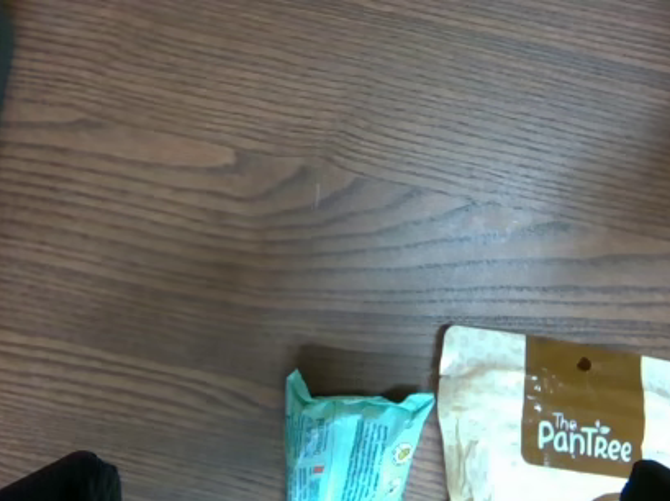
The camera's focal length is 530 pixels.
If you cut out the PanTree pouch at (557, 410) and the teal packet at (351, 434) and pasted them in a row reversing their left-to-right order, which would be leftmost, the teal packet at (351, 434) or the PanTree pouch at (557, 410)?
The PanTree pouch.
Suppose the image is mirrored so that its top and bottom trade places. Is the PanTree pouch at (557, 410) then on the right or left side?
Right.
